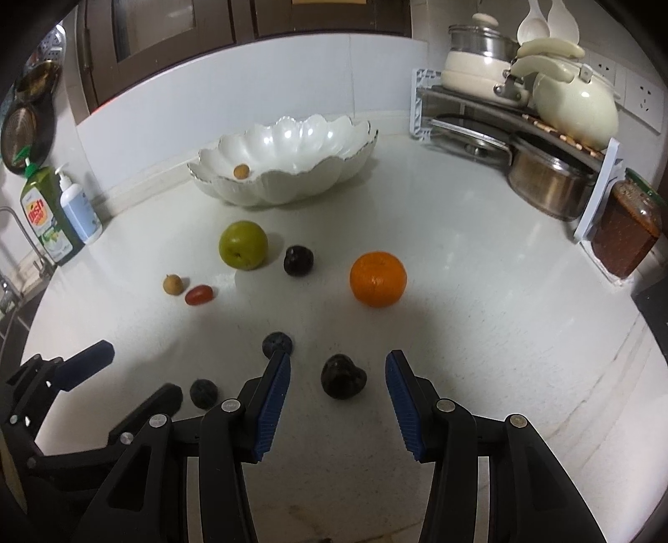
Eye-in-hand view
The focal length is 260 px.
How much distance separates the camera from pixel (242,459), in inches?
2.5 in
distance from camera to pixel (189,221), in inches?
12.9 in
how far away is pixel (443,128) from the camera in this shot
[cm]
36.3 cm
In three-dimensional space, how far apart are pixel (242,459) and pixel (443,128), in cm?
49.6 cm
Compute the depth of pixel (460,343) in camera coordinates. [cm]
18.1 cm
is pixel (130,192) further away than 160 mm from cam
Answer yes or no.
yes
